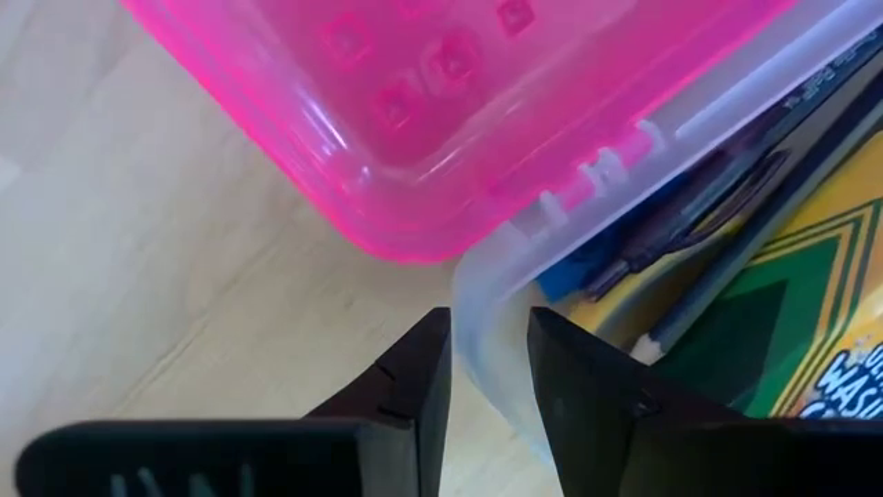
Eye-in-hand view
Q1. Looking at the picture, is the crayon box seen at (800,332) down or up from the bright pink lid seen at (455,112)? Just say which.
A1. down

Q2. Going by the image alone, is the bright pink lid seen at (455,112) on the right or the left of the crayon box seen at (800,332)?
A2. left

